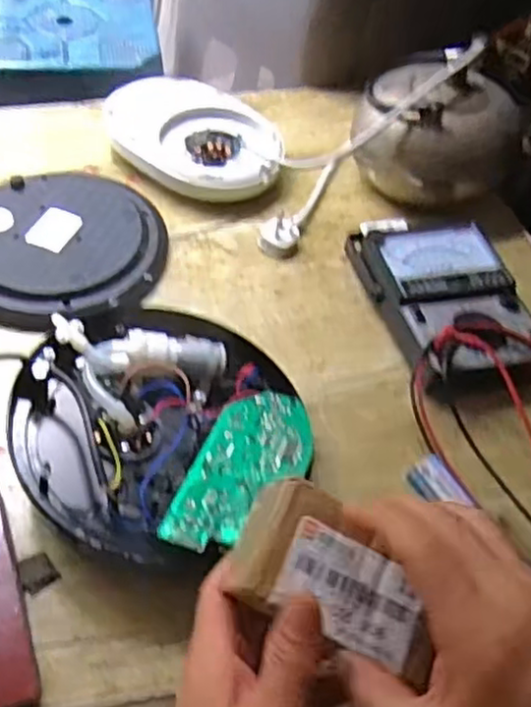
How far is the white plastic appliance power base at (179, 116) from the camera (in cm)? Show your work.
Edge pixels: (105, 100), (278, 177)
True size ≈ 20.6 cm
Apparent size = √((278 - 105)² + (177 - 100)²) = 189 px
Focal length ≈ 710 px
Distance = focal length · true size / apparent size = 710 · 20.6 / 189 = 77.4 cm
